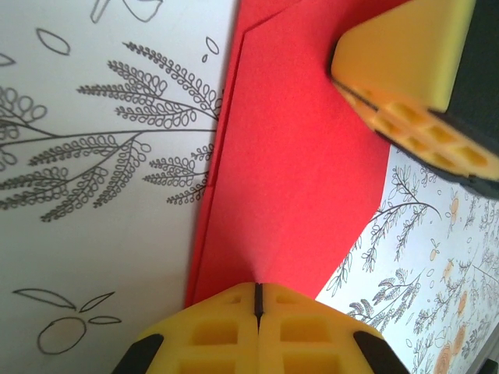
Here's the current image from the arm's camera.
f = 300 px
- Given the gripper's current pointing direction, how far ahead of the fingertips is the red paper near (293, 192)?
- ~21 millimetres
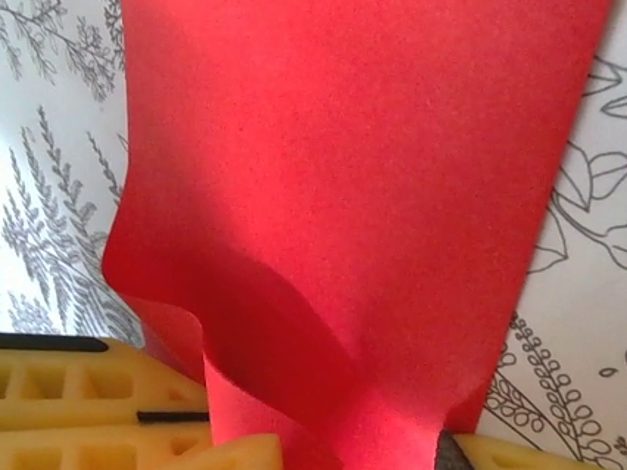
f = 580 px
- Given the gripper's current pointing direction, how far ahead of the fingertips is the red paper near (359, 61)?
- ~13 millimetres
